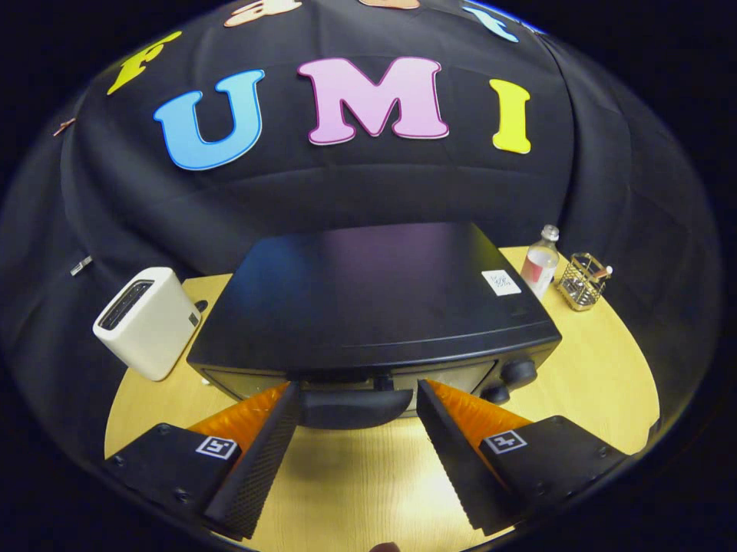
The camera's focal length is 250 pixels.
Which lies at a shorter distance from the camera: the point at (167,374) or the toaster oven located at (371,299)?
The toaster oven located at (371,299).
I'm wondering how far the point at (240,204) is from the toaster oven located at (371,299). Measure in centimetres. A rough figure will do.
Roughly 62 cm.
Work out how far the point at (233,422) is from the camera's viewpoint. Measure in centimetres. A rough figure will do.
Roughly 8 cm.
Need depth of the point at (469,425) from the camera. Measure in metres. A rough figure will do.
Roughly 0.09 m.
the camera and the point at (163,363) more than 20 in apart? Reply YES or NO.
NO.
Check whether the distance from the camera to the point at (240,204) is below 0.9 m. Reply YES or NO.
YES.
